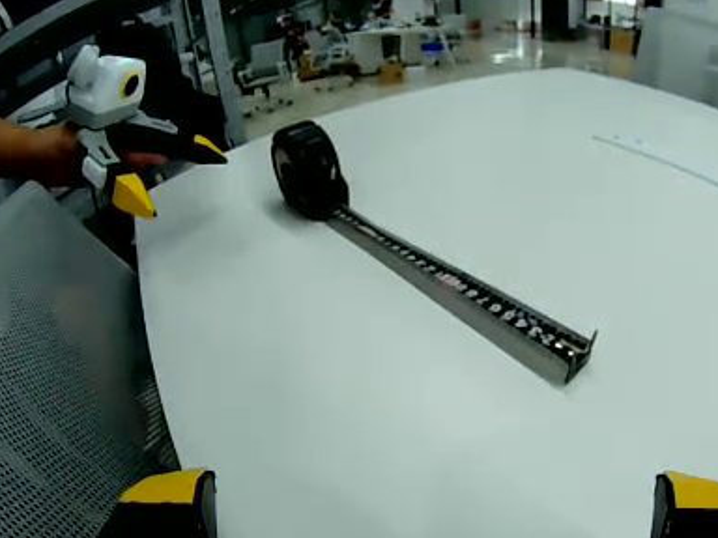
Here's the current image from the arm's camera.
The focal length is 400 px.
Query: Does the point at (146, 163) sit beyond the 0.5 metres mark from the camera? True or false?
Result: false
Query: Looking at this photo, what's the depth of the point at (619, 311)? Reply in plain English.
Result: Judging by eye, the point at (619, 311) is 0.20 metres from the camera.
Query: Find the depth of the point at (432, 503). Reply in plain English.
Result: The depth of the point at (432, 503) is 0.14 metres.
